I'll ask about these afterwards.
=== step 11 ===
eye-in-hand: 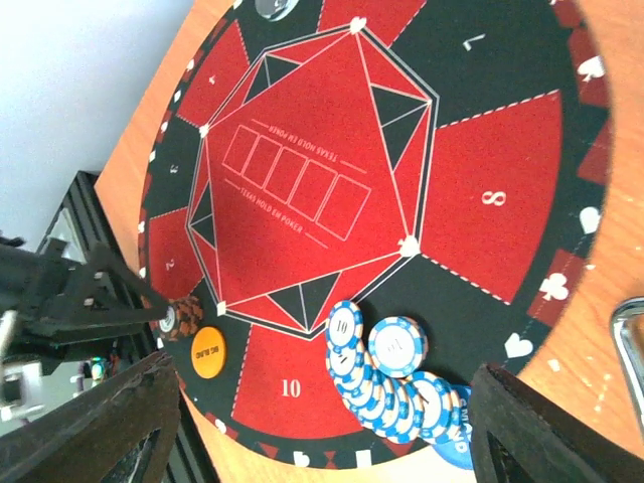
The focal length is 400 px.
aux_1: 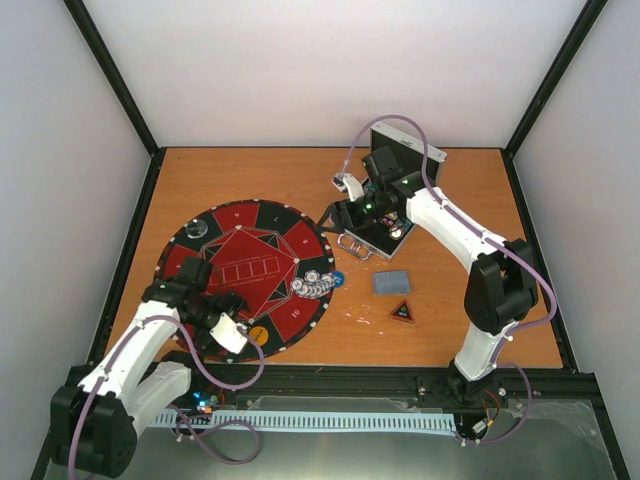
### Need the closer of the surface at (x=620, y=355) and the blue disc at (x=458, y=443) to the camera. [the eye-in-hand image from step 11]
surface at (x=620, y=355)

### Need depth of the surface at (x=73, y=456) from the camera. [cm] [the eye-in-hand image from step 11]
5.7

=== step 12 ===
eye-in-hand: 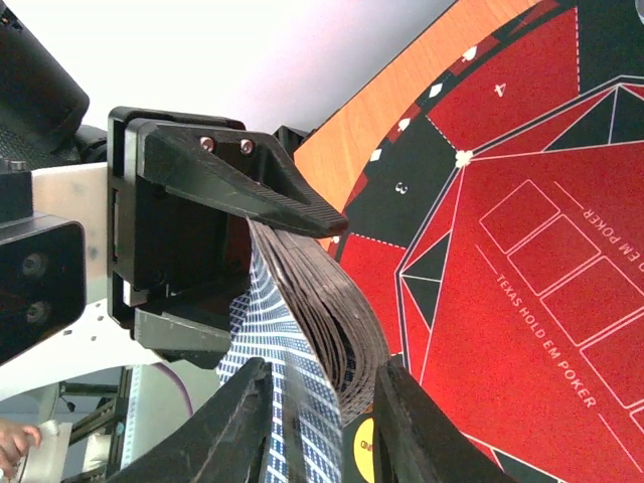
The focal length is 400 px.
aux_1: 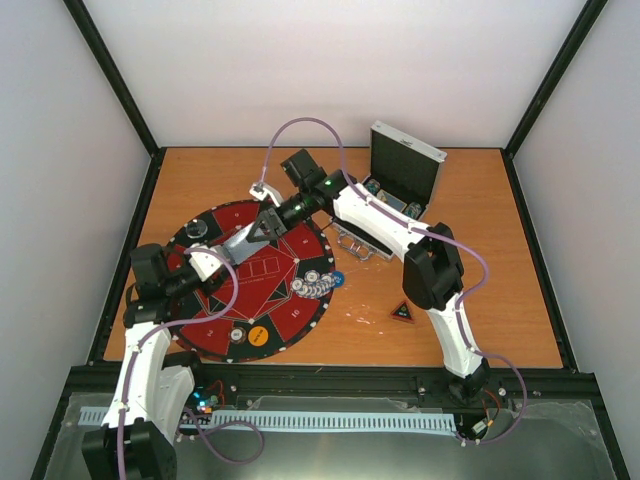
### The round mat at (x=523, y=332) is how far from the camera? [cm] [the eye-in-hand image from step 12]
25.5

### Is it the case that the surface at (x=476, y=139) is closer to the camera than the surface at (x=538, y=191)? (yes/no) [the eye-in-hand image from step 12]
No.

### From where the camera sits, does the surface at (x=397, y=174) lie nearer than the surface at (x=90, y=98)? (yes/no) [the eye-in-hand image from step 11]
Yes.

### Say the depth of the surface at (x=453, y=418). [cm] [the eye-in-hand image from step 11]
23.4

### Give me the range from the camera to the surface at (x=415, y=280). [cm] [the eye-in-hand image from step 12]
33.1

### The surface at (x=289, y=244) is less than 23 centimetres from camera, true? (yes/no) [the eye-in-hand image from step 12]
Yes.

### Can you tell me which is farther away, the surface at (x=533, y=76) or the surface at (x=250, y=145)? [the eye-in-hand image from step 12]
surface at (x=533, y=76)

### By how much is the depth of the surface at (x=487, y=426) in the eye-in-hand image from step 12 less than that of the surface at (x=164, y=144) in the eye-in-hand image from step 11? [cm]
24.3

